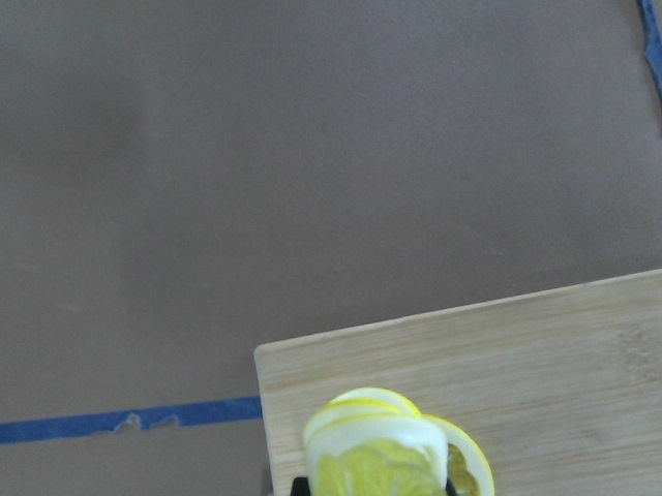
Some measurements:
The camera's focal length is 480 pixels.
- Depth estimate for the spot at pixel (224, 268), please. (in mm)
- From the viewpoint of this photo, the spot at pixel (224, 268) is 239 mm away.
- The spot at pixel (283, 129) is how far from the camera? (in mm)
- The depth at the spot at pixel (283, 129) is 248 mm.
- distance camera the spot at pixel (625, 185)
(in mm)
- Relative to the camera, the spot at pixel (625, 185) sits at a depth of 223 mm.
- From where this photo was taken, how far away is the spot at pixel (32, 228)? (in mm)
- The spot at pixel (32, 228) has a depth from the camera of 255 mm.
